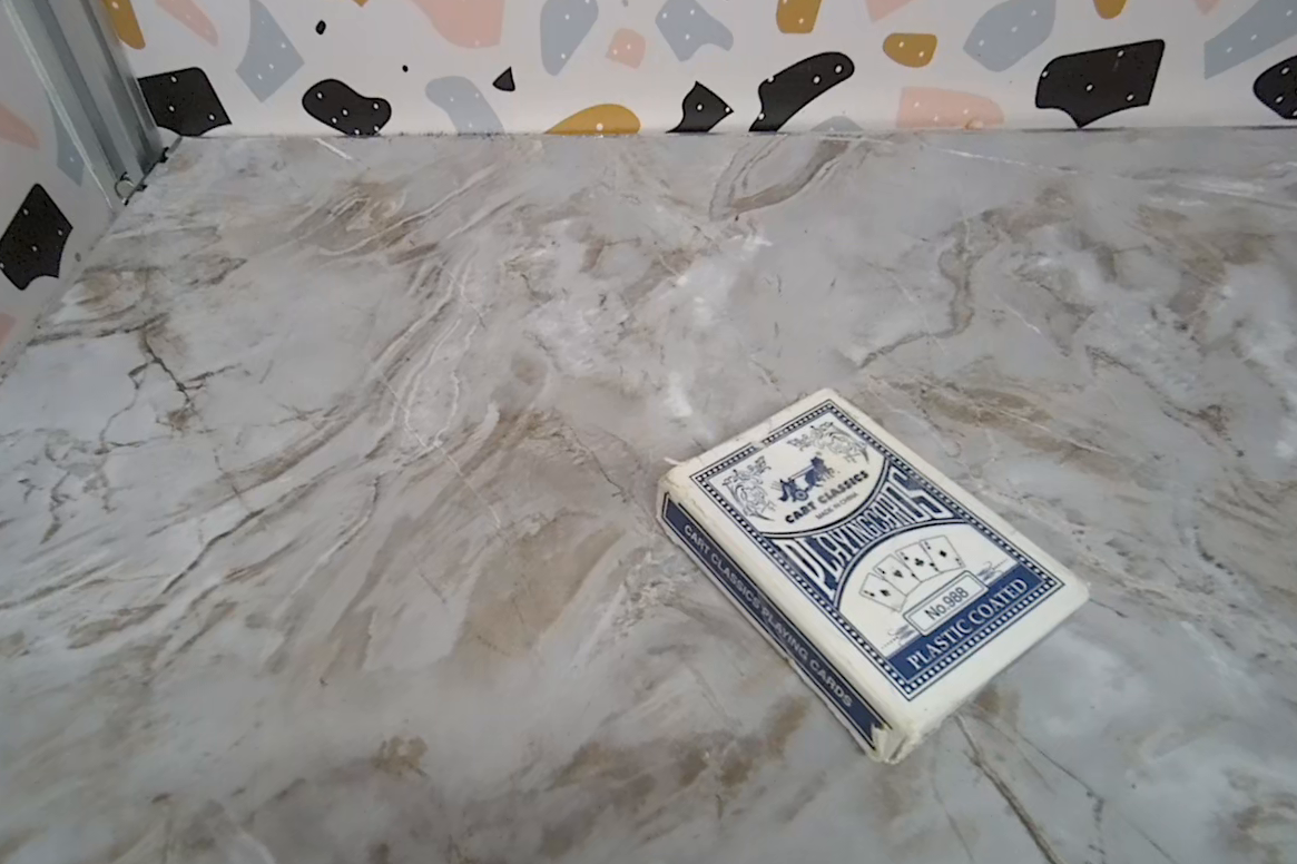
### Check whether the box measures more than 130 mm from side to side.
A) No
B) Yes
A) No

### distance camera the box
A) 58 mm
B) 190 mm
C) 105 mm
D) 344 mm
B) 190 mm

